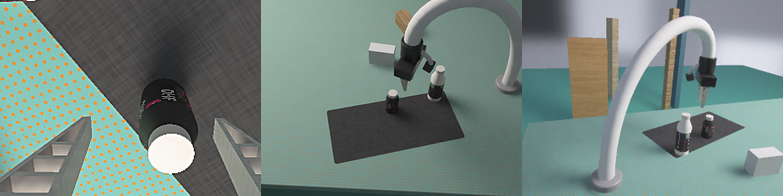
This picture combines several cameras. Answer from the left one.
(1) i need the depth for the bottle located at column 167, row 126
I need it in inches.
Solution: 7.0 in
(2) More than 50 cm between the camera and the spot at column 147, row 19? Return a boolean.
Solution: False
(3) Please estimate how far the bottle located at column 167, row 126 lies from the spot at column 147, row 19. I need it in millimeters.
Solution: 105 mm
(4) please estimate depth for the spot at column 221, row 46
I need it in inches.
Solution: 9.2 in
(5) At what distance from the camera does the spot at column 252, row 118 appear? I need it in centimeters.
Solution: 25.9 cm
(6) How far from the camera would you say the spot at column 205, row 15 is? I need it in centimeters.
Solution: 22.5 cm
